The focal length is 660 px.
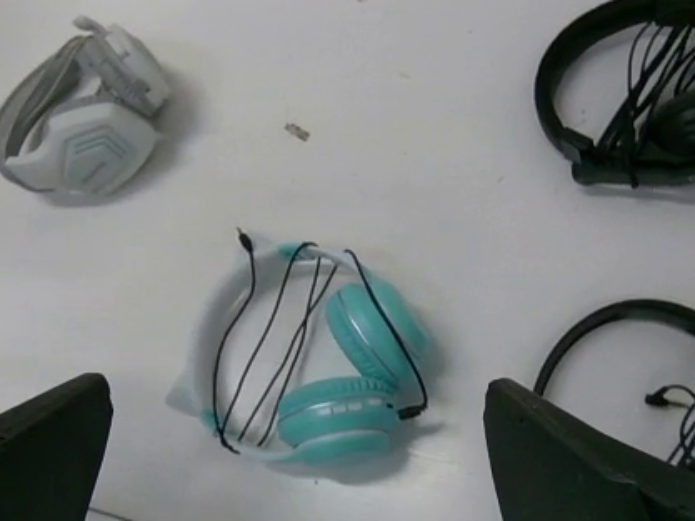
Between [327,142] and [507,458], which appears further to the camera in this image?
[327,142]

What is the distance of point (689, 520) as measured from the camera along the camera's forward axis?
0.070m

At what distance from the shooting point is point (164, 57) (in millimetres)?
746

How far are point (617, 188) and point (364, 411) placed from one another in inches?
10.66

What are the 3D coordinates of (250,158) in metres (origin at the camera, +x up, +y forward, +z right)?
(0.099, 0.648, -0.095)

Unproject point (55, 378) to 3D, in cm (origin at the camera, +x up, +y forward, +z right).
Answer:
(-11.3, 60.6, -27.9)

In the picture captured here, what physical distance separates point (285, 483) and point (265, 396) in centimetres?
7.3

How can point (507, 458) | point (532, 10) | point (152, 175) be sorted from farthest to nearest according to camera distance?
point (152, 175)
point (532, 10)
point (507, 458)

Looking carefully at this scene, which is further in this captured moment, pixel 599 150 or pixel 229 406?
pixel 229 406

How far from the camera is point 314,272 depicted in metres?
0.574

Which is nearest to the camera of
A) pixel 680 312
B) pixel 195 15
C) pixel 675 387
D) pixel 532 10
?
pixel 675 387

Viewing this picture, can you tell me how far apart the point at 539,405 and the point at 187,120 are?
633 mm

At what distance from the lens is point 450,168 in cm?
57.8

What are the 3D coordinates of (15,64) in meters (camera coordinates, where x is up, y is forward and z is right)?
(0.249, 0.825, -0.420)

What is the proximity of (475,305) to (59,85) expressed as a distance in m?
0.532

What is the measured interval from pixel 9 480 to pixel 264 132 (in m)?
0.584

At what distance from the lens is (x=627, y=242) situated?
0.507m

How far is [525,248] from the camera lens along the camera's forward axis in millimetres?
528

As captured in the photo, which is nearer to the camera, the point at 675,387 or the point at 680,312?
the point at 675,387

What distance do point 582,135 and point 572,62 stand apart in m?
0.098

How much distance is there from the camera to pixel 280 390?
53.4 cm

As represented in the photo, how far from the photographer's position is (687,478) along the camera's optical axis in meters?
0.086

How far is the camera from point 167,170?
2.209 feet
